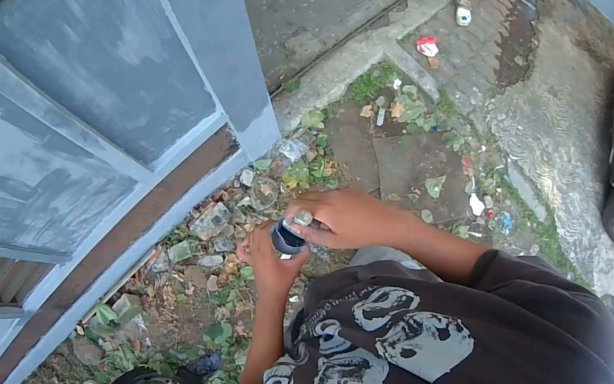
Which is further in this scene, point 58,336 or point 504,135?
point 504,135

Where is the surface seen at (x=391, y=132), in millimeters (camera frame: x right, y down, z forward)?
(456, -313, 1685)

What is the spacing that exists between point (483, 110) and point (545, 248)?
0.942 metres

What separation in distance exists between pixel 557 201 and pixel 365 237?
1871 mm

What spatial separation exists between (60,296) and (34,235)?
0.562 metres

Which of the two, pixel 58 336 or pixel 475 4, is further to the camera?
pixel 475 4

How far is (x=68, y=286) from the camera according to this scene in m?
1.085

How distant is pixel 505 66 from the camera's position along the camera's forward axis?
1.726 meters

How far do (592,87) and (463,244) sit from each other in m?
2.569

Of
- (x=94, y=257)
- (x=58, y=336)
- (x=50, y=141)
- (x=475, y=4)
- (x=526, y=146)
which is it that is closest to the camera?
(x=50, y=141)

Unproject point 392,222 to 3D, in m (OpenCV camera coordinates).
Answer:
(0.108, 0.040, 0.401)

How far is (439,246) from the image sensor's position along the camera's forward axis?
1.330ft

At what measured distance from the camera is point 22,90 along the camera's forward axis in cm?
42.5

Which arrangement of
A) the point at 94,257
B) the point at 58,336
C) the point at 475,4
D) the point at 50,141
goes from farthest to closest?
the point at 475,4 > the point at 58,336 > the point at 94,257 > the point at 50,141

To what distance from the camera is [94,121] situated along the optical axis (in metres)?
0.676

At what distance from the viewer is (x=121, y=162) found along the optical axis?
0.859 meters

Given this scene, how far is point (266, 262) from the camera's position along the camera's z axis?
21.51 inches

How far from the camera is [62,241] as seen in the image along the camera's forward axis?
858 millimetres

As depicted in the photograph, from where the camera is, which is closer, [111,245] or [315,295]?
[315,295]

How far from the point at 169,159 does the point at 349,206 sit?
82.4 centimetres

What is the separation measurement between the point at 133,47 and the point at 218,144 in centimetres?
65.0

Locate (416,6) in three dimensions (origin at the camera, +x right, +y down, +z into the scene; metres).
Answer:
(0.708, -1.174, 1.757)

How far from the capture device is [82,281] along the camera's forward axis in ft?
3.756
